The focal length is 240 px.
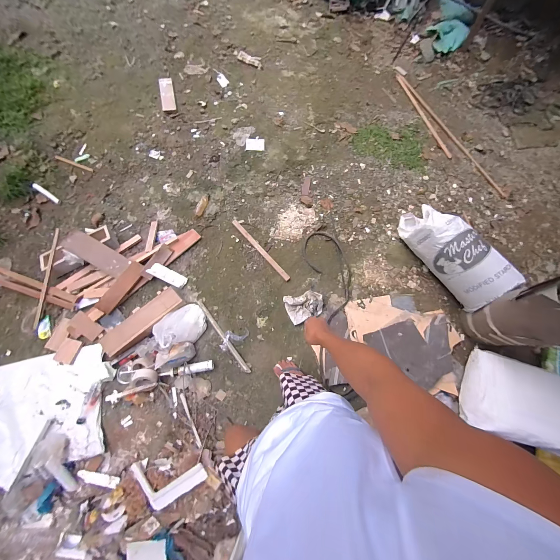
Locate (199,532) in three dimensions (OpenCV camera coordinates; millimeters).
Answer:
(-412, 1295, 1253)

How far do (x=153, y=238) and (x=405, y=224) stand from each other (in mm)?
1775

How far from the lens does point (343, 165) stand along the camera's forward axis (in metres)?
1.960

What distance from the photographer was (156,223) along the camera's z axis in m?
1.750

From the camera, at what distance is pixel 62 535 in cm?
124.9

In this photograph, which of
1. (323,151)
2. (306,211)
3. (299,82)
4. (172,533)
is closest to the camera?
(172,533)

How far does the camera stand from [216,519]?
1.234 meters

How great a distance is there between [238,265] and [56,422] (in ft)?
4.370

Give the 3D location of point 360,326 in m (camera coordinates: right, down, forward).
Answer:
(0.491, 0.284, 1.494)

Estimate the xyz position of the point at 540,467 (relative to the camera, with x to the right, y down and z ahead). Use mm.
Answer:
(192, 139, 180)

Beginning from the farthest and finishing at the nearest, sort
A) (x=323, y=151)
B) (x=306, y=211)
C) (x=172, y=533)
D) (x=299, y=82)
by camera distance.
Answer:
(x=299, y=82) > (x=323, y=151) > (x=306, y=211) > (x=172, y=533)

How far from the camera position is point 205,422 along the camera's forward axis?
1269mm

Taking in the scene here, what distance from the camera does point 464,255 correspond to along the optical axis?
140.1cm

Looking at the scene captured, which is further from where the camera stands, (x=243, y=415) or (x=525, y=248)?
(x=525, y=248)

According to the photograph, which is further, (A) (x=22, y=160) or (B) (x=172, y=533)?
(A) (x=22, y=160)

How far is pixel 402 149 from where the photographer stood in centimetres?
201.6

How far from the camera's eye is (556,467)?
1.308m

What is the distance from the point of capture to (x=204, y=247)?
1687 mm

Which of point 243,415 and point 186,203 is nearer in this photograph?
point 243,415

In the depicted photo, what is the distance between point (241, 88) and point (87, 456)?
284.8cm

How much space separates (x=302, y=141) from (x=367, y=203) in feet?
2.450

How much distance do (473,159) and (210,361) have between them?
2545 millimetres

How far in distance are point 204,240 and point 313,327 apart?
1.257 meters
